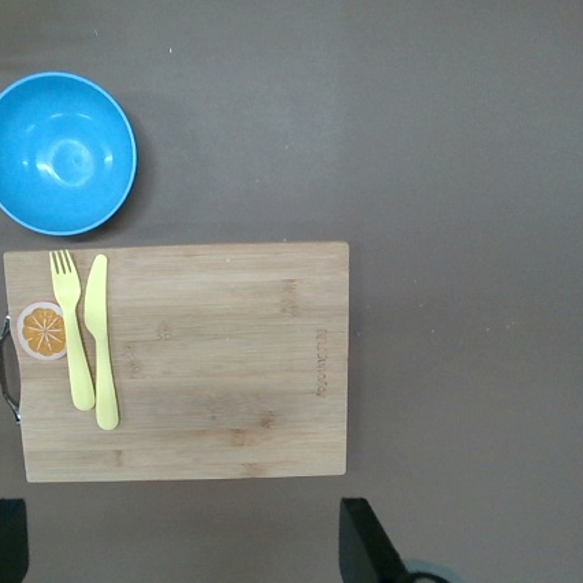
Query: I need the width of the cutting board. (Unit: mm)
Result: About 324 mm
